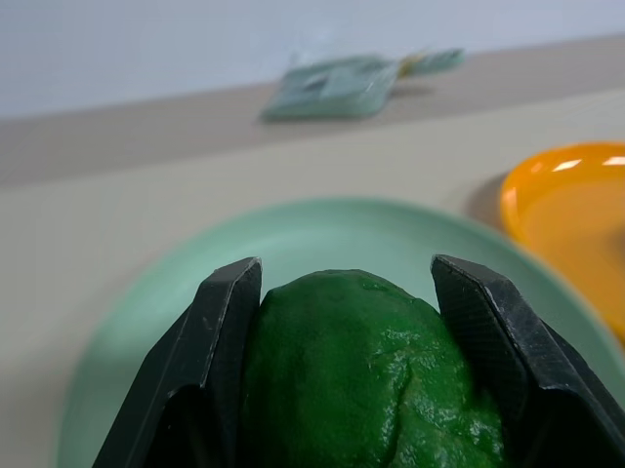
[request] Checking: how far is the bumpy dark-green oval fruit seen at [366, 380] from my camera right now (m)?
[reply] 0.063 m
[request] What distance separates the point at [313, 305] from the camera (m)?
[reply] 0.080 m
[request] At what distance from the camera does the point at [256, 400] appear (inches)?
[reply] 2.8 in
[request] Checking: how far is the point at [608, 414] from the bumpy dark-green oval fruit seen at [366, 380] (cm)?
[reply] 3.5 cm
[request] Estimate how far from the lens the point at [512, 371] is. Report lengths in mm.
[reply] 63 mm
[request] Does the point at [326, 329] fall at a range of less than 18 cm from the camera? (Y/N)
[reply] Y
